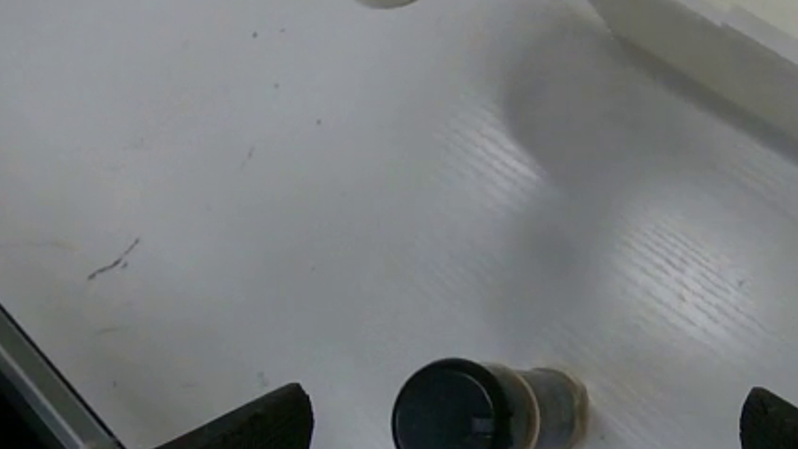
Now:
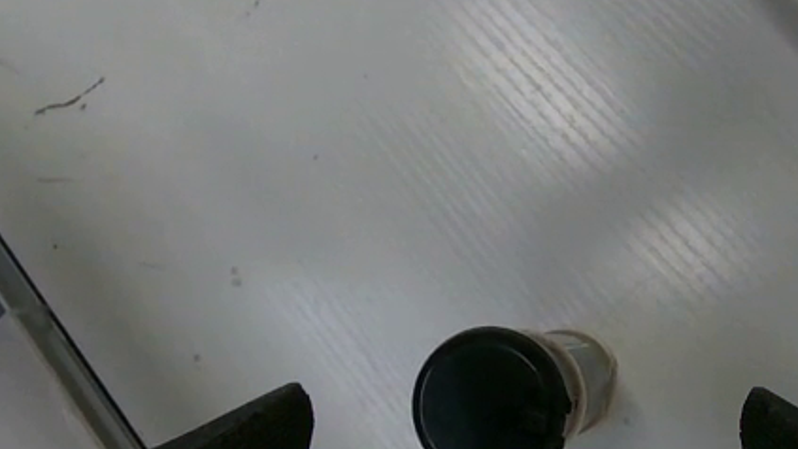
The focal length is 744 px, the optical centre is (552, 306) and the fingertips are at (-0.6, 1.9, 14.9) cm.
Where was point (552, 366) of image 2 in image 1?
[495, 381]
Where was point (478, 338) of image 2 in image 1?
[437, 369]
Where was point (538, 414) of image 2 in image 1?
[487, 420]
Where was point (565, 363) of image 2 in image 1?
[510, 380]
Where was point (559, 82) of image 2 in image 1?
[497, 166]
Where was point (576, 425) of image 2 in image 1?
[532, 432]
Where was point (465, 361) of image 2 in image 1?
[428, 387]
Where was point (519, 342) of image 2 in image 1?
[468, 367]
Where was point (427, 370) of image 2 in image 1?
[400, 400]
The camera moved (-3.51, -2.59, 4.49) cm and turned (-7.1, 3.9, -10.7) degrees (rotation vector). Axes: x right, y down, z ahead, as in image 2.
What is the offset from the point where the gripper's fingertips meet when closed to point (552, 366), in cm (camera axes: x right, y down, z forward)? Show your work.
Match in image 1: (495, 381)
Lens distortion: small
With the camera's turn undone = (495, 381) rotated by (7.1, -3.9, 10.7) degrees = (440, 273)
Parallax in x = 440 - 552 = -112 px
Pixels from centre = 440 - 552 = -112 px
Depth = (focal length * move right - pixels from centre * move ahead) / parallax = (744 * (-3.51) - (-112) * 4.49) / (-112) = (-2611.44 - (-502.88)) / (-112) = -2108.56 / (-112) = 18.8 cm
Right of the camera = (x - centre x) * depth / focal length = (552 - 552) * 18.8 / 744 = 0.0 cm
Down from the camera = (y - centre y) * depth / focal length = (366 - 306) * 18.8 / 744 = 1.5 cm
From the fingertips = (right, down, depth) - fingertips = (0.0, 1.5, 18.8) - (-0.6, 1.9, 14.9) = (0.6, -0.4, 3.9) cm
Between the fingers? no
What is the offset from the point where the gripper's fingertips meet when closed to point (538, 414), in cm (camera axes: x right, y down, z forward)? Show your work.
Match in image 1: (487, 420)
Lens distortion: small
With the camera's turn undone = (487, 420) rotated by (7.1, -3.9, 10.7) degrees = (425, 309)
Parallax in x = 425 - 538 = -113 px
Pixels from centre = 425 - 552 = -127 px
Depth = (focal length * move right - pixels from centre * move ahead) / parallax = (744 * (-3.51) - (-127) * 4.49) / (-113) = (-2611.44 - (-570.23)) / (-113) = -2041.21 / (-113) = 18.1 cm
Right of the camera = (x - centre x) * depth / focal length = (538 - 552) * 18.1 / 744 = -0.3 cm
Down from the camera = (y - centre y) * depth / focal length = (414 - 306) * 18.1 / 744 = 2.6 cm
From the fingertips = (right, down, depth) - fingertips = (-0.3, 2.6, 18.1) - (-0.6, 1.9, 14.9) = (0.3, 0.7, 3.2) cm
Between the fingers? no
